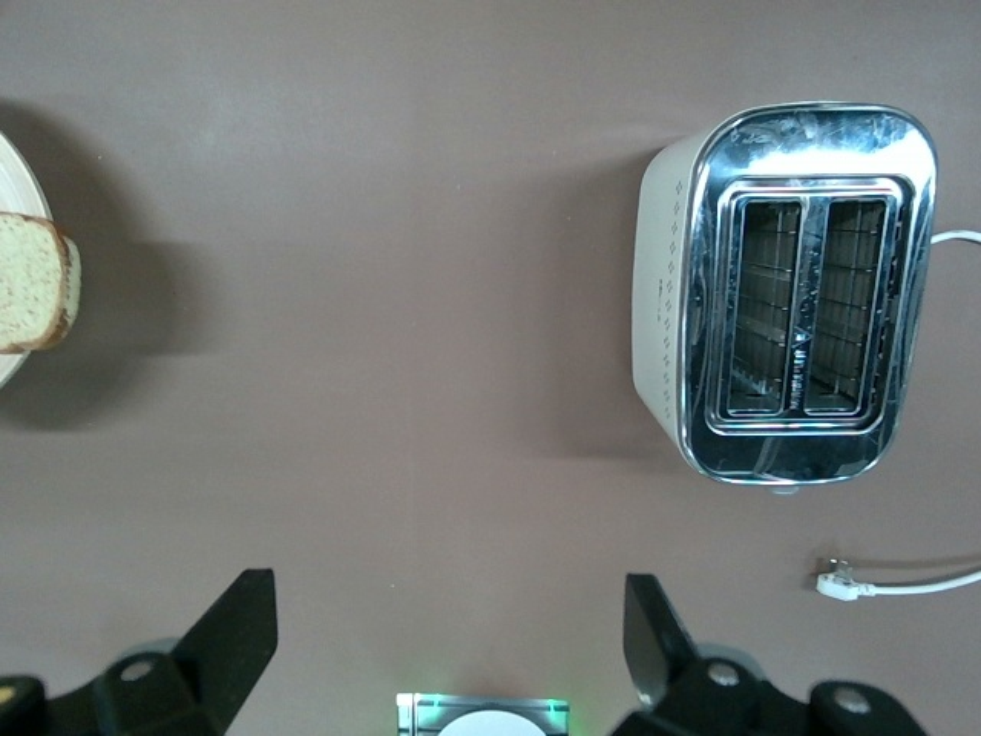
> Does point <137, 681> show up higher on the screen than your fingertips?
no
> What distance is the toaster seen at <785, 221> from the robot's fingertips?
0.339 metres
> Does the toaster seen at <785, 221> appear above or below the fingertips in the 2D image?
above
